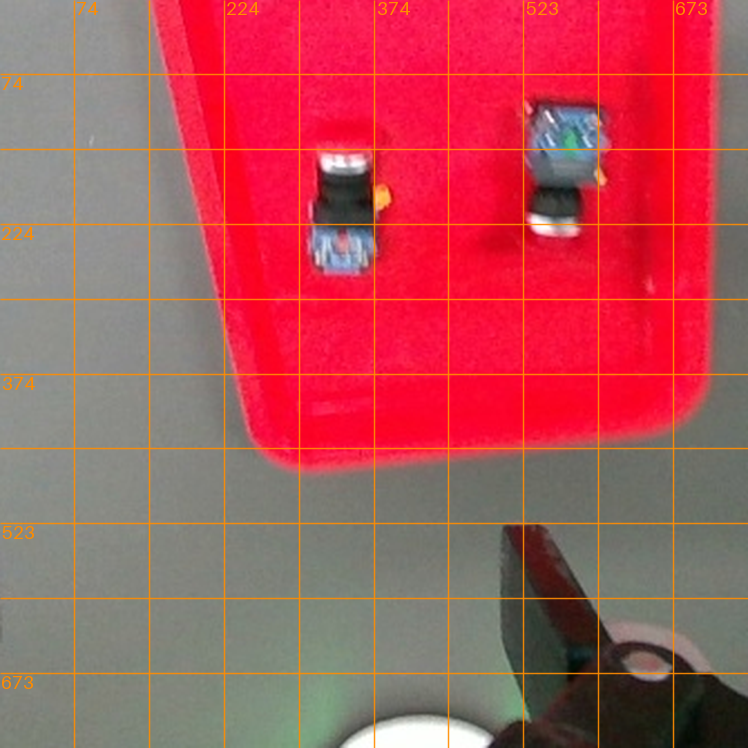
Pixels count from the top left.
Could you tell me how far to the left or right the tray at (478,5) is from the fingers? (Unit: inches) 3.8 inches right
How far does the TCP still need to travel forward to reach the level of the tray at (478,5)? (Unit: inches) 11.4 inches
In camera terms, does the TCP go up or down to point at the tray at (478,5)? Up
